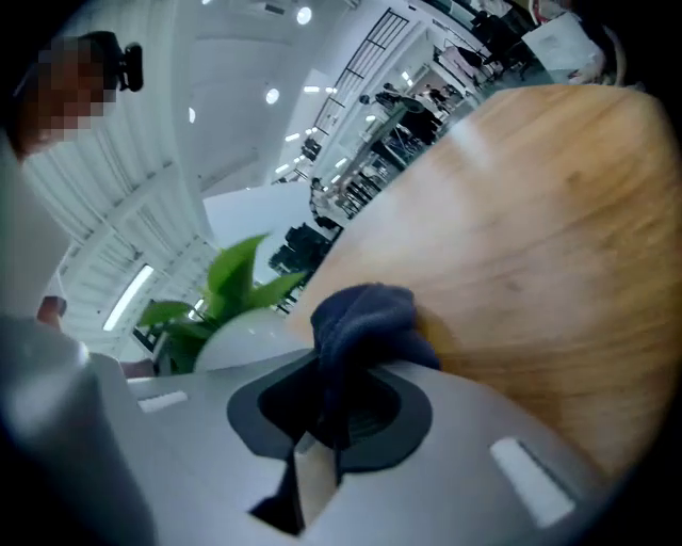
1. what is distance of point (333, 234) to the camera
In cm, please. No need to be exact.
511 cm
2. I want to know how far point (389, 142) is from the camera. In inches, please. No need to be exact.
144 in
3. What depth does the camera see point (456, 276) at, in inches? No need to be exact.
5 in
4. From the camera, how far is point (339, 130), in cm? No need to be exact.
515 cm
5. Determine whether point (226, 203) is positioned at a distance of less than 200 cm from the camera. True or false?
False
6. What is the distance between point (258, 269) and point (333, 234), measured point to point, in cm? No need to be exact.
265 cm
